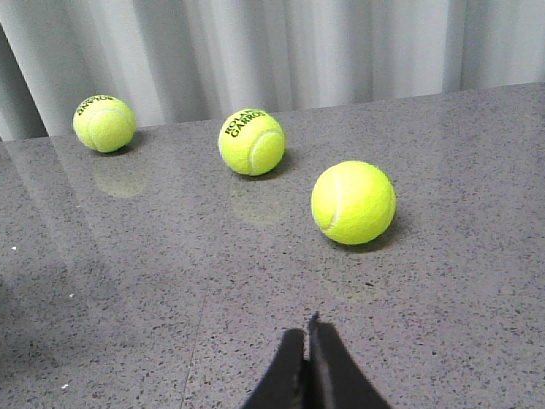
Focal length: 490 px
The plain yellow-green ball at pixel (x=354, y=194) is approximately 0.065 meters in width.
